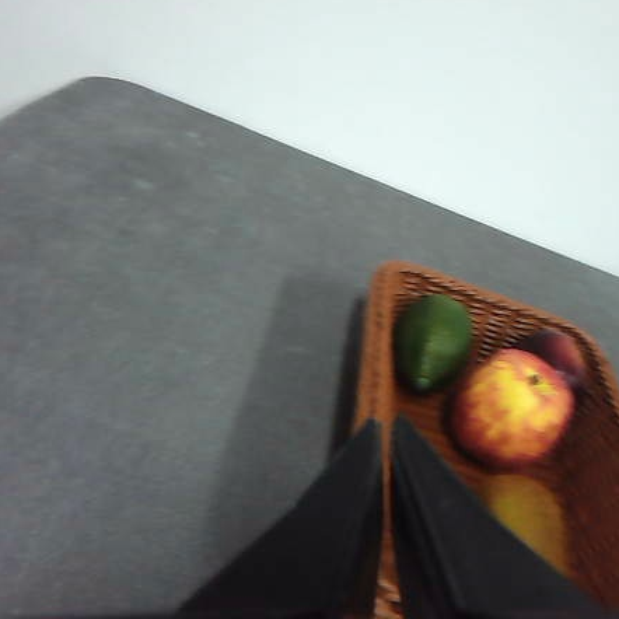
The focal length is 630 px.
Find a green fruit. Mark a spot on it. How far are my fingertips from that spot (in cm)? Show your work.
Where the fingertips would meet: pixel (392, 436), depth: about 12.3 cm
Green fruit: pixel (434, 325), depth: about 43.0 cm
Forward = object depth - fingertip depth = 43.0 - 12.3 = 30.7 cm
Right of the fingertips: about 3.1 cm
Down from the fingertips: about -0.1 cm
Distance = sqrt(forward^2 + right^2 + down^2) = sqrt(30.7^2 + 3.1^2 + (-0.1)^2) = 30.9 cm
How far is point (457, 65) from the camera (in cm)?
68.6
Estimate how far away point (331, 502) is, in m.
0.090
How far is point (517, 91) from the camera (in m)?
0.701
